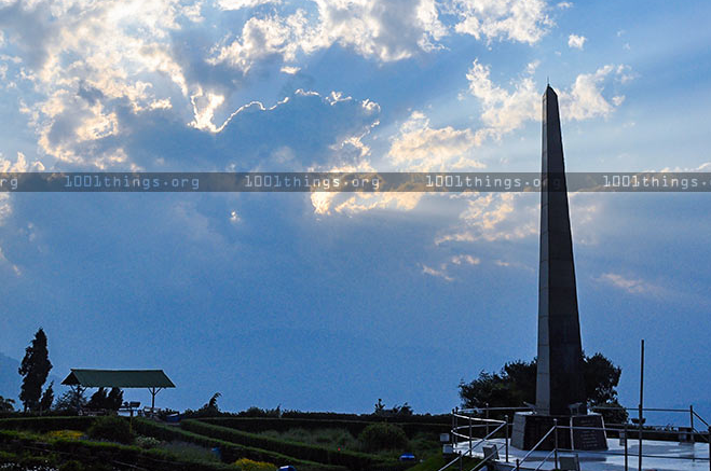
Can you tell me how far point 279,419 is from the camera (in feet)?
175

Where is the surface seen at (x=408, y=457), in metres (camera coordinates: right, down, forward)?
(2.28, 9.38, 30.46)

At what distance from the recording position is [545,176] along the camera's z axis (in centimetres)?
2569

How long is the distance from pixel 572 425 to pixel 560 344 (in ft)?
9.60

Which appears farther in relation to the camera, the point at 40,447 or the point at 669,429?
the point at 40,447

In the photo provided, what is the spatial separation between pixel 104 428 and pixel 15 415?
1256 cm

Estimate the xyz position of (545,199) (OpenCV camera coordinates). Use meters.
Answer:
(6.94, -1.29, 25.48)

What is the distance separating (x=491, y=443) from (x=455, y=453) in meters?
2.77

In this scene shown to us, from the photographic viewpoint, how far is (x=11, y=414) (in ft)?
168

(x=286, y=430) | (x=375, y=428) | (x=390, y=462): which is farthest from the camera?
(x=286, y=430)

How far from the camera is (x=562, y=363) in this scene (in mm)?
24435

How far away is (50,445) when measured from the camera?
117 feet

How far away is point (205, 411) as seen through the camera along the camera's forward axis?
5962cm

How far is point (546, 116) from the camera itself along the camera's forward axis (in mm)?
25796

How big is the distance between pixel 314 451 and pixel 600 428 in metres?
19.2

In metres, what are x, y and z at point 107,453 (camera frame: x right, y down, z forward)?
(-11.76, 10.35, 35.09)

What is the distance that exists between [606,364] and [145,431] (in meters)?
31.4

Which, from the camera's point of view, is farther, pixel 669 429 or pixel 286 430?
pixel 286 430

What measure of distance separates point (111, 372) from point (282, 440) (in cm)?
2751

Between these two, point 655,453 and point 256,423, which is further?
point 256,423

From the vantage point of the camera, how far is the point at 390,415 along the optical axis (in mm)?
52148

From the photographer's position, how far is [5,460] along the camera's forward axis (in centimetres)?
3064

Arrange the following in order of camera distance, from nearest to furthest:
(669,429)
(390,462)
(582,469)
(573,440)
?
(582,469) < (573,440) < (669,429) < (390,462)
